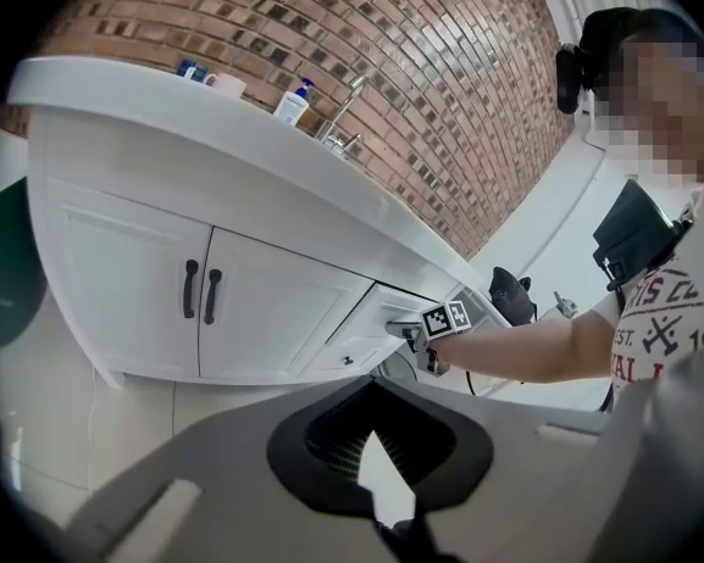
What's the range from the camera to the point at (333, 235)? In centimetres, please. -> approximately 28.1 centimetres
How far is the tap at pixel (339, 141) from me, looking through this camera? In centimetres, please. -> approximately 51.6 centimetres
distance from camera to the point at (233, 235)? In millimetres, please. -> approximately 228 millimetres
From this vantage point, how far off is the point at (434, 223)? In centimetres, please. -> approximately 97.0 centimetres
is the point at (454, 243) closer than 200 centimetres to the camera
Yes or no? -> yes
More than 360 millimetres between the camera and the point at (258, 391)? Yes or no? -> yes
